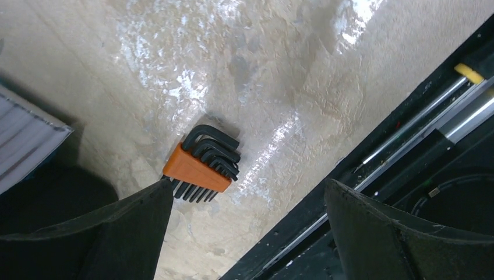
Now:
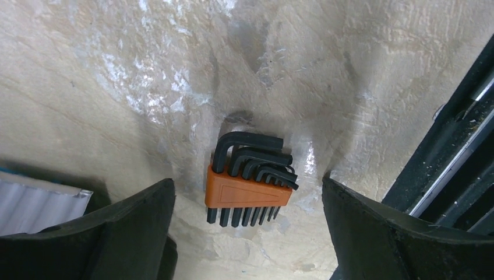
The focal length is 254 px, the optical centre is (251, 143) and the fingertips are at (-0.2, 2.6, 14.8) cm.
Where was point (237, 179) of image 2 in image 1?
[196, 160]
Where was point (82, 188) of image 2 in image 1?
[65, 123]
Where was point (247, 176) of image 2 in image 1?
[204, 160]
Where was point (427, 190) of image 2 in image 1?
[321, 216]
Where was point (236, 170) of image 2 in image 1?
[198, 153]
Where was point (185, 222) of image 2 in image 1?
[136, 182]
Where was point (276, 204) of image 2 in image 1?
[216, 189]
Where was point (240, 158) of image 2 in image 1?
[205, 145]
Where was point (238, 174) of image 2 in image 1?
[198, 156]
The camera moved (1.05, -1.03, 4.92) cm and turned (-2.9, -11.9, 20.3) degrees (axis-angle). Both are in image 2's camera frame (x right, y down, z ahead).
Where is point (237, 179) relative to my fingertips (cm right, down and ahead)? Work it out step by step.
Match in image 1: (196, 160)
Lens distortion: small
Corrected for the turn = (196, 160) rotated by (2.9, 11.9, -20.3) degrees = (255, 156)
Disparity in y = 156 - 179 = -23 px
Pixels from centre = 156 - 143 = 13 px
Depth = (focal length * move down - pixels from centre * move ahead) / disparity = (254 * (-1.03) - 13 * 4.92) / (-23) = (-261.62 - 63.96) / (-23) = -325.58 / (-23) = 14.2 cm
Right of the camera = (x - centre x) * depth / focal length = (237 - 251) * 14.2 / 254 = -0.8 cm
Down from the camera = (y - centre y) * depth / focal length = (179 - 143) * 14.2 / 254 = 2.0 cm
Offset = (right, down, depth) - fingertips = (-0.8, 2.0, 14.2) - (-0.2, 2.6, 14.8) = (-0.6, -0.6, -0.6) cm
Between the fingers? yes
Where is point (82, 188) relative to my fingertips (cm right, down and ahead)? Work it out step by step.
Match in image 1: (65, 123)
Lens distortion: small
Corrected for the turn = (65, 123) rotated by (2.9, 11.9, -20.3) degrees = (137, 163)
Disparity in x = 137 - 82 = 55 px
Pixels from centre = 137 - 251 = -114 px
Depth = (focal length * move right - pixels from centre * move ahead) / disparity = (254 * 1.05 - (-114) * 4.92) / 55 = (266.7 - (-560.88)) / 55 = 827.58 / 55 = 15.0 cm
Right of the camera ~ -10.1 cm
Down from the camera ~ 2.7 cm
Offset = (right, down, depth) - fingertips = (-10.1, 2.7, 15.0) - (-0.2, 2.6, 14.8) = (-9.9, 0.1, 0.2) cm
Between the fingers? no
